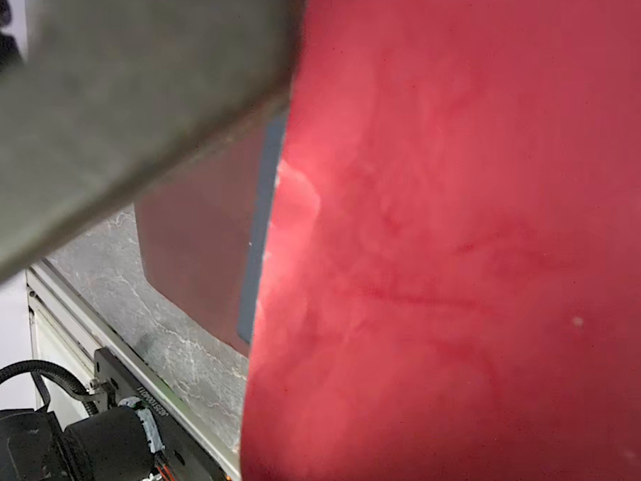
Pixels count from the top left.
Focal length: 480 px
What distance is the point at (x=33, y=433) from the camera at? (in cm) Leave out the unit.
30.0
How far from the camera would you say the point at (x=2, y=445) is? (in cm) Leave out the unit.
28.6
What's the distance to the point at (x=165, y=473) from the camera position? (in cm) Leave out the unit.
36.1
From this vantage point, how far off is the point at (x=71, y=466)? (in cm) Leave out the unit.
29.9
